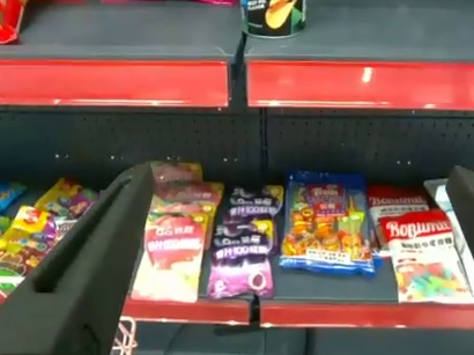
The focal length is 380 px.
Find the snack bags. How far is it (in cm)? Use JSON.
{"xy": [251, 241], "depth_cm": 67.9}
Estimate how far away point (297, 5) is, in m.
0.351
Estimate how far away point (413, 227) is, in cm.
66.6
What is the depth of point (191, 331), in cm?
97.2
